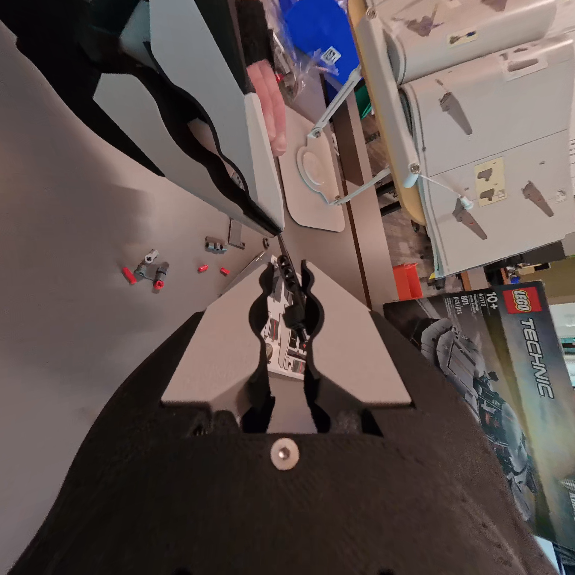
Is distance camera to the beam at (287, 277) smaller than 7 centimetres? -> nope
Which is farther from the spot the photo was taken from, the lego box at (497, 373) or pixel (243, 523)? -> lego box at (497, 373)
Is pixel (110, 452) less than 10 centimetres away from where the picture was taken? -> yep
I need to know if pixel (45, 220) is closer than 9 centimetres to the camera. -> nope
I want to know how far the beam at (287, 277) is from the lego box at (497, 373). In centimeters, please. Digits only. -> 47.2
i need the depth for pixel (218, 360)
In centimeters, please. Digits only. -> 7.4
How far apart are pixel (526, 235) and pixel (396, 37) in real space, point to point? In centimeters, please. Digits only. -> 29.9
